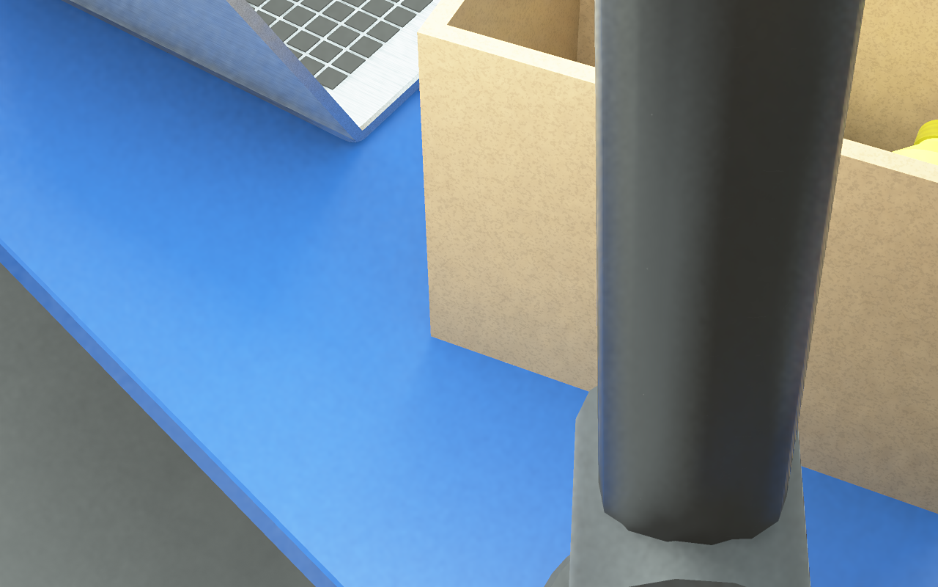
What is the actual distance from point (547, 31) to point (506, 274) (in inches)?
5.94

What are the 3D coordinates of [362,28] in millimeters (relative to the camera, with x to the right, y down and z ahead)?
(-72, -178, 1023)

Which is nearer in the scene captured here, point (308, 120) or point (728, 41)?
point (728, 41)

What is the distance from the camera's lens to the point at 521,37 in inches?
31.99

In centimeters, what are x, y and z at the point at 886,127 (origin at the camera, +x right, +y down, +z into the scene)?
(23.7, -9.4, 86.6)

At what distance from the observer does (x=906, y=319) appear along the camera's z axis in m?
0.695

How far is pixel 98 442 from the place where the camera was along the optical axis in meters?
1.909

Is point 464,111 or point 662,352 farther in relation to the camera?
point 464,111

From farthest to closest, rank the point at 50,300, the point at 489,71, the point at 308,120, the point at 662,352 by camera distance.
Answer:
the point at 308,120 > the point at 50,300 > the point at 489,71 > the point at 662,352

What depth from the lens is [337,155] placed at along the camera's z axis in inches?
37.89

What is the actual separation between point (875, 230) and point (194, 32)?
0.443 meters

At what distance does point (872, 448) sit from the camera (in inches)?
30.31

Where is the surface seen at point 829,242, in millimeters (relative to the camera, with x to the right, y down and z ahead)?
(162, -23, 682)

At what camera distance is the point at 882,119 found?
86.3 cm

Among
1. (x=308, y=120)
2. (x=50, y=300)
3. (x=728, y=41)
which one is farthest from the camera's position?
(x=308, y=120)

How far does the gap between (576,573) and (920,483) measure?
0.251 meters

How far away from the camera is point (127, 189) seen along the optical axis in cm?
94.4

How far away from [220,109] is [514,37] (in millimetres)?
266

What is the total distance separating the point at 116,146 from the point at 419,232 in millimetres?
209

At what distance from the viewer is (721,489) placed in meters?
0.545

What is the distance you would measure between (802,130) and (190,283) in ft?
1.769

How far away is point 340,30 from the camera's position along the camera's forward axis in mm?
1023

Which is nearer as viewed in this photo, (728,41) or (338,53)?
(728,41)
